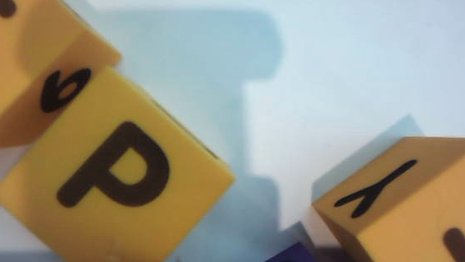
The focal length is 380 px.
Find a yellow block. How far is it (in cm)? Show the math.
Pixel: (115, 183)
Edge pixels: (56, 250), (172, 119)
Span in the image = sqrt((172 - 56)**2 + (250 - 119)**2) = 175 px
Physical span ~ 5.0 cm
Distance from the camera = focal length * physical span / span in the image = 380 * 5.0 / 175 = 10.9 cm
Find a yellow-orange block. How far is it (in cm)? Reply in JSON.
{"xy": [407, 215], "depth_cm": 11.2}
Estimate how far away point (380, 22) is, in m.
0.16
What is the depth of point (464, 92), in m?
0.16
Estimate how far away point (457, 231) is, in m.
0.11
